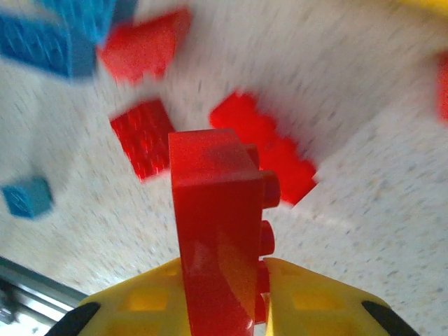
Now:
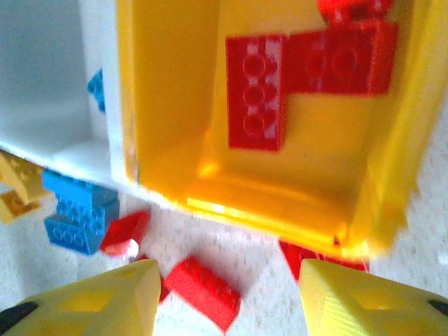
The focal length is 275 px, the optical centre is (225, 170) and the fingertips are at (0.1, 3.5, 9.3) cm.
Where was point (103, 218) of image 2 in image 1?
[111, 9]
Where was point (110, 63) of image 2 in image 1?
out of view
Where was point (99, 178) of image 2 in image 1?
out of view
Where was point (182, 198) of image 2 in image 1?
out of view
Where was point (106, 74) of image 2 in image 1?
out of view
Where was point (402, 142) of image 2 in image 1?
out of view
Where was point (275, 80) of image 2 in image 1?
out of view
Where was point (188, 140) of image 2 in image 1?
out of view
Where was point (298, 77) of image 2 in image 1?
out of view
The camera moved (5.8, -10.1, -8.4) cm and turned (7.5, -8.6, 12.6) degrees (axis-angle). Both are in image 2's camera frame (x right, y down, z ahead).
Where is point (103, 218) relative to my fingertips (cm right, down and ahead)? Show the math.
Match in image 1: (111, 9)
Lens distortion: small
With the camera's turn undone = (111, 9) rotated by (-7.5, 8.6, -12.6) degrees = (137, 82)
Disparity in y = 82 - 218 = -136 px
Pixels from centre = 82 - 170 = -88 px
Depth = (focal length * move down - pixels from centre * move ahead) / disparity = (275 * (-10.1) - (-88) * (-8.4)) / (-136) = (-2777.5 - 739.2) / (-136) = -3516.7 / (-136) = 25.9 cm
Right of the camera = (x - centre x) * depth / focal length = (103 - 225) * 25.9 / 275 = -11.5 cm
Down from the camera = (y - centre y) * depth / focal length = (218 - 170) * 25.9 / 275 = 4.5 cm
Offset = (right, down, depth) - fingertips = (-11.5, 4.5, 25.9) - (0.1, 3.5, 9.3) = (-11.6, 1.0, 16.6) cm
Between the fingers? no
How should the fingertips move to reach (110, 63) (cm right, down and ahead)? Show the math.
Match in image 1: out of view, so can't triangulate
Depth ≈ 12.1 cm
Right of the camera = (x - centre x) * depth / focal length = (110 - 225) * 12.1 / 275 = -5.1 cm
Down from the camera = (y - centre y) * depth / focal length = (63 - 170) * 12.1 / 275 = -4.7 cm
Offset = (right, down, depth) - fingertips = (-5.1, -4.7, 12.1) - (0.1, 3.5, 9.3) = (-5.2, -8.2, 2.8) cm
Between the fingers? no
